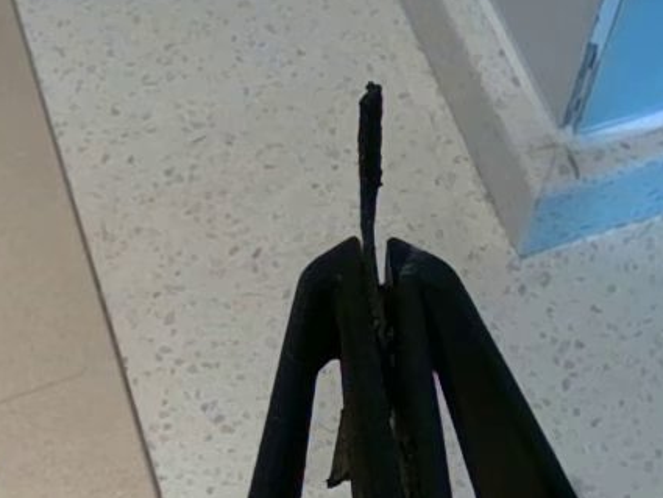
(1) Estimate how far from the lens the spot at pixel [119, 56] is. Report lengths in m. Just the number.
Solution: 0.415
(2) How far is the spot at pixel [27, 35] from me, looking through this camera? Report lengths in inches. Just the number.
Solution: 16.6
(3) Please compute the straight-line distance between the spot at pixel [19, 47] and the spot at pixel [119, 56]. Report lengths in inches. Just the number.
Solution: 1.7
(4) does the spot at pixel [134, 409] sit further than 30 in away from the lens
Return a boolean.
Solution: False
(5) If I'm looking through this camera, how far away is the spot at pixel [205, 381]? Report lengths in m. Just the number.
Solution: 0.350
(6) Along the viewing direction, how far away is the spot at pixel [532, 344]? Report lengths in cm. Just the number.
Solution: 35.4
